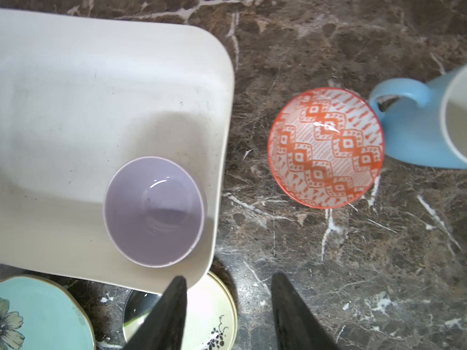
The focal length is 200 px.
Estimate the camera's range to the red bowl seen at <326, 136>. 24.8 cm
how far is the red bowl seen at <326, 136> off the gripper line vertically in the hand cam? Up 1.4 cm
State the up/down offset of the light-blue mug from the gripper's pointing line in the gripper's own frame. Up 6.2 cm
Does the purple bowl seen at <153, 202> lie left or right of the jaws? Left
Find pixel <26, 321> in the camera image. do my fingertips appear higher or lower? Higher
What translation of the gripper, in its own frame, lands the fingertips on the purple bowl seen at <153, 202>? Left 10.3 cm, down 6.8 cm and forward 16.4 cm
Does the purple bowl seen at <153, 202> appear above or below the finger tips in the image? Above
